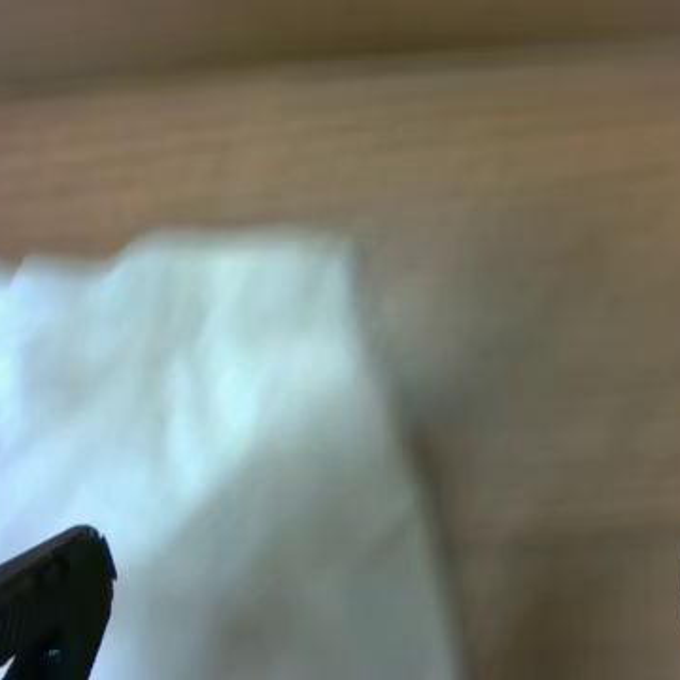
I need to move sideways to line up with the cloth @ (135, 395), and the move is 3.5 in left.
The forward offset of the cloth from the gripper's fingertips along the approach axis is 4.2 in.
